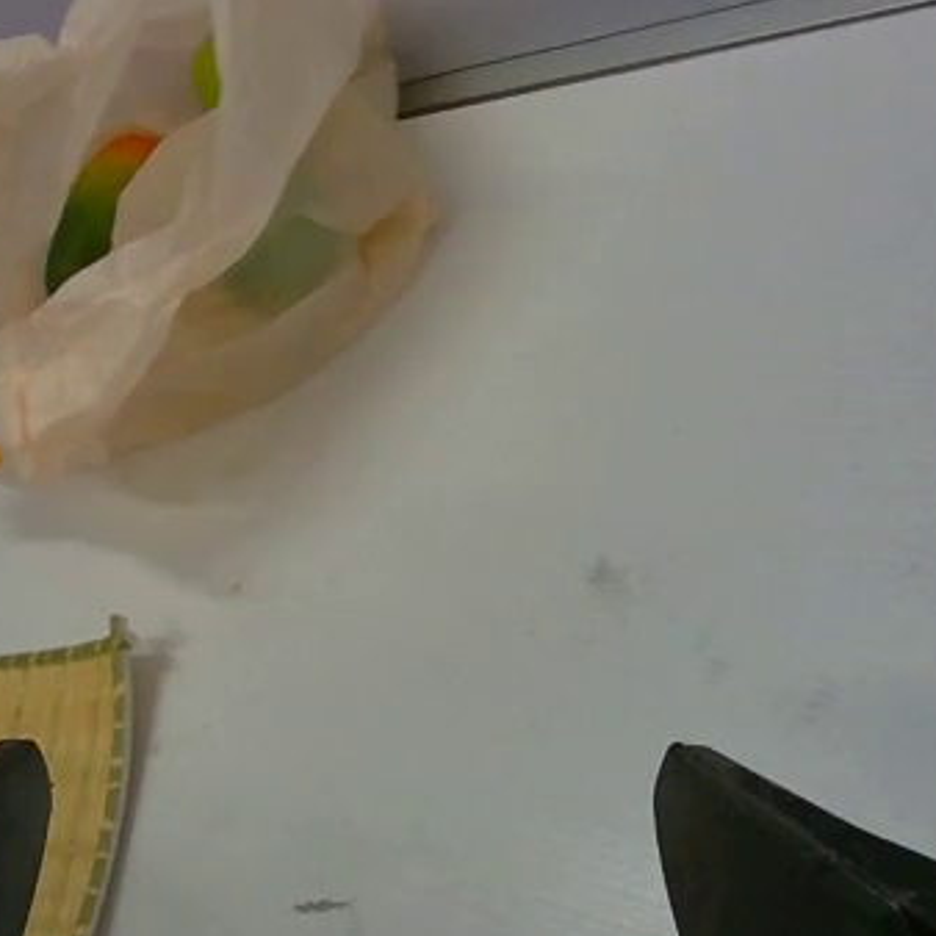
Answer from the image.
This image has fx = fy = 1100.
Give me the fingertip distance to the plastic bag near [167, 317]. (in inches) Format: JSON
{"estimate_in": 12.9}

